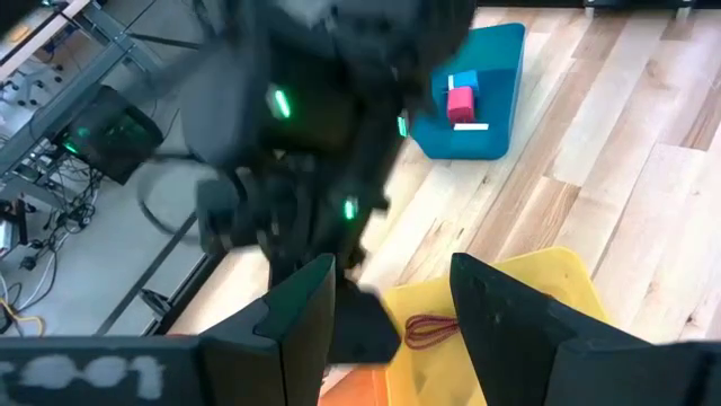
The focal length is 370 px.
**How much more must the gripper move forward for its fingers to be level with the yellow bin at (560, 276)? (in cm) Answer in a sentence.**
Moving straight along its axis, the tool tip reaches the level of the yellow bin at (560, 276) after 21.9 centimeters.

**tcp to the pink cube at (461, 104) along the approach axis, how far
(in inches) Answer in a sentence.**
The approach-axis offset between the TCP and the pink cube at (461, 104) is 16.2 inches.

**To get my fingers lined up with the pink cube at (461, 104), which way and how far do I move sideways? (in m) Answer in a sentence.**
Measured sideways from the fingers, the position of the pink cube at (461, 104) is 0.120 meters right.

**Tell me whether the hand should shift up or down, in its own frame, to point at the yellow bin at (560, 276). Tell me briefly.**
It's down.

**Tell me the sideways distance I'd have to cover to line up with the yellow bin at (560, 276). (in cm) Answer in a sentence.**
Compared with the fingertips, the yellow bin at (560, 276) sits off to the side by 18.6 centimeters right.

